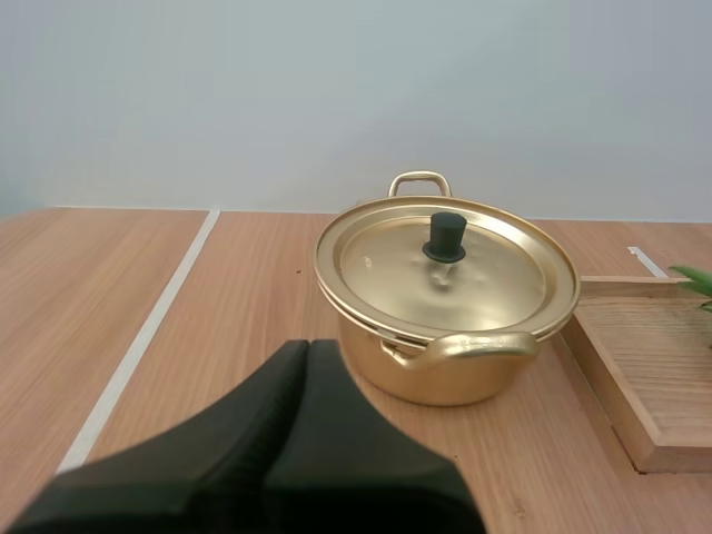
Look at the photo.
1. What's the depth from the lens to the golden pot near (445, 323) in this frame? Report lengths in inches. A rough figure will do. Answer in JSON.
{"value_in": 9}
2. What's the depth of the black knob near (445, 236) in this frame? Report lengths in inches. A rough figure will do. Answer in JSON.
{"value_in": 11}
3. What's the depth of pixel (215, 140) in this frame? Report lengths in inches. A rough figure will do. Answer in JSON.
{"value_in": 18}
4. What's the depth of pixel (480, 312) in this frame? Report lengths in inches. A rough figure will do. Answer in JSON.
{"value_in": 10}
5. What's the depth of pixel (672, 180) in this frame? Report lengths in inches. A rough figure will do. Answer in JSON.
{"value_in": 19}
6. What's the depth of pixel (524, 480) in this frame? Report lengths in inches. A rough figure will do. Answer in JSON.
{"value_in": 9}
